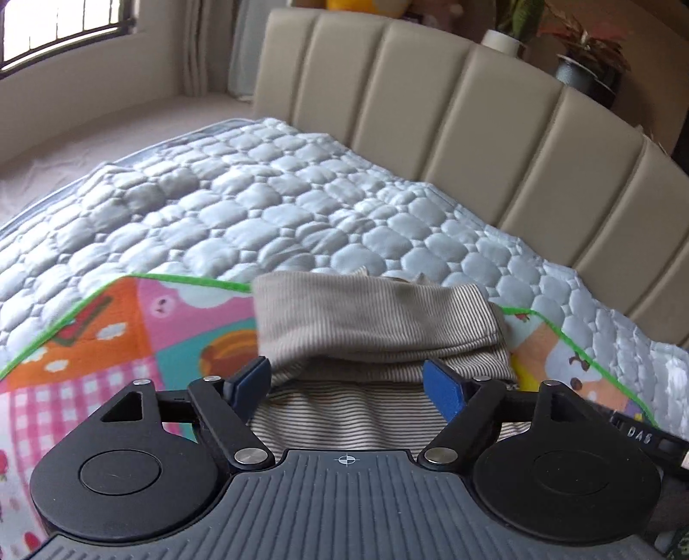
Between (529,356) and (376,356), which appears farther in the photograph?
(529,356)

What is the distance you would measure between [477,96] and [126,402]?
0.640m

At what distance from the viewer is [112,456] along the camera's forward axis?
1.97 inches

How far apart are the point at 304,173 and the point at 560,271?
0.525 metres

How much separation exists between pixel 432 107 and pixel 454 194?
18.1 cm

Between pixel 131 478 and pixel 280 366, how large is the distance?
228mm

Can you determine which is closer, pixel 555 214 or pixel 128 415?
pixel 128 415

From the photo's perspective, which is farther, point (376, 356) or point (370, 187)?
point (370, 187)

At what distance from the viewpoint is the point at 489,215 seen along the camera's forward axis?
0.588 m

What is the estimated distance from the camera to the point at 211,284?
352 millimetres

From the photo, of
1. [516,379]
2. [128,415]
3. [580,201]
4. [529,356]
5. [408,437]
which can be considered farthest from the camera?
[580,201]

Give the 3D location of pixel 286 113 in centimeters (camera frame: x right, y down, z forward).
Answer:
(-15.1, -44.1, 73.1)

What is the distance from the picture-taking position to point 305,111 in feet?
2.300

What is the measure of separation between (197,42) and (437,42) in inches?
46.96

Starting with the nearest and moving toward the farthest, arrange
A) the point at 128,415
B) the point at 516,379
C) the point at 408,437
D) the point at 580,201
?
the point at 128,415 → the point at 408,437 → the point at 516,379 → the point at 580,201

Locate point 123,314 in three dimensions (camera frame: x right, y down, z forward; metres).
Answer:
(-0.245, 0.032, 0.294)

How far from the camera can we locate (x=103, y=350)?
0.849ft

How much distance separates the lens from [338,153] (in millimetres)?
670

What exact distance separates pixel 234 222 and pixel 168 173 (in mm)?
191

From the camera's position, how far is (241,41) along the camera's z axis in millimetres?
1059

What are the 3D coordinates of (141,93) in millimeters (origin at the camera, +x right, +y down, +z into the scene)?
(-900, -849, 1020)

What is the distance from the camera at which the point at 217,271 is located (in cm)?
37.5

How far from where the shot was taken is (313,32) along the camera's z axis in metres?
0.578
